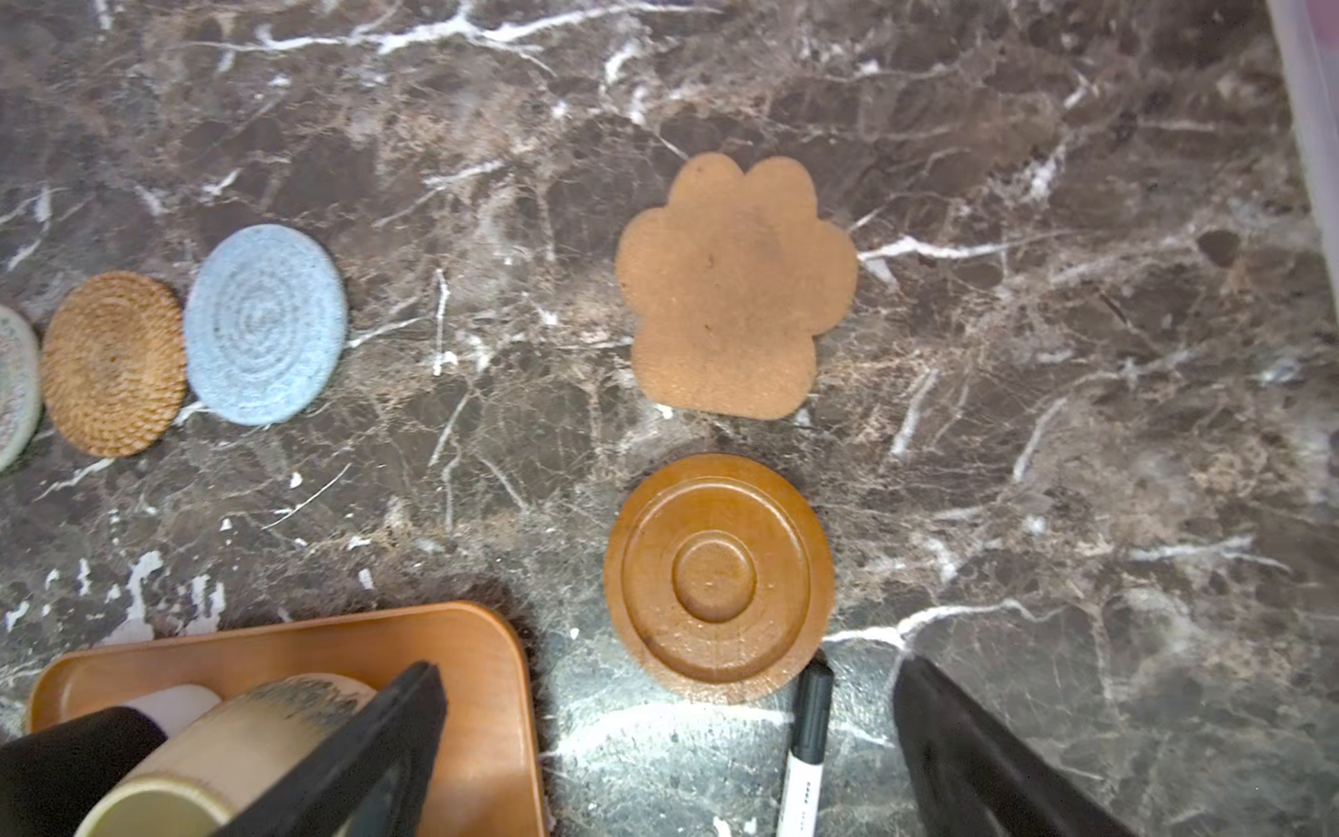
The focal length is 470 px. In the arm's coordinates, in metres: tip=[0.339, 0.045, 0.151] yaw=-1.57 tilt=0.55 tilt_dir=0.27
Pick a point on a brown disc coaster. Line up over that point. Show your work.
Brown disc coaster: pixel (718, 559)
Going straight down, the gripper lands at: (706, 547)
Gap right in the picture ≈ 0.006 m
Gap up in the picture ≈ -0.006 m
Picture right, in the arm's axes = (cos(yaw), sin(yaw)) = (cos(-1.57), sin(-1.57)) = (0.001, -1.000)
Picture up, in the arm's axes = (-sin(yaw), cos(yaw)) = (1.000, 0.001)
Move = gap right × picture right + gap up × picture up = 0.006 × (0.001, -1.000) + (-0.006) × (1.000, 0.001) = (-0.006, -0.006) m
Target = tip + move = (0.339, 0.045) + (-0.006, -0.006) = (0.333, 0.039) m
Length of the move = √((-0.006)² + (-0.006)²) = 0.008 m
Lined up before moving (within 0.02 m)? 0.008 < 0.02, so yes
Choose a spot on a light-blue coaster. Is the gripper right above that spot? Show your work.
Light-blue coaster: pixel (267, 309)
Going straight down, the gripper lands at: (706, 547)
Gap right in the picture ≈ -0.249 m
Gap up in the picture ≈ 0.121 m
Picture right, in the arm's axes = (cos(yaw), sin(yaw)) = (cos(-1.57), sin(-1.57)) = (0.001, -1.000)
Picture up, in the arm's axes = (-sin(yaw), cos(yaw)) = (1.000, 0.001)
Move = gap right × picture right + gap up × picture up = -0.249 × (0.001, -1.000) + 0.121 × (1.000, 0.001) = (0.121, 0.249) m
Target = tip + move = (0.339, 0.045) + (0.121, 0.249) = (0.460, 0.294) m
Length of the move = √(0.121² + 0.249²) = 0.277 m
Lined up (within 0.02 m)? 0.277 ≥ 0.02, so no
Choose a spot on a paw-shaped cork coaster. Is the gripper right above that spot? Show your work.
Paw-shaped cork coaster: pixel (736, 274)
Going straight down, the gripper lands at: (706, 547)
Gap right in the picture ≈ 0.017 m
Gap up in the picture ≈ 0.124 m
Picture right, in the arm's axes = (cos(yaw), sin(yaw)) = (cos(-1.57), sin(-1.57)) = (0.001, -1.000)
Picture up, in the arm's axes = (-sin(yaw), cos(yaw)) = (1.000, 0.001)
Move = gap right × picture right + gap up × picture up = 0.017 × (0.001, -1.000) + 0.124 × (1.000, 0.001) = (0.124, -0.017) m
Target = tip + move = (0.339, 0.045) + (0.124, -0.017) = (0.463, 0.028) m
Length of the move = √(0.124² + (-0.017)²) = 0.125 m
Lined up (within 0.02 m)? 0.125 ≥ 0.02, so no
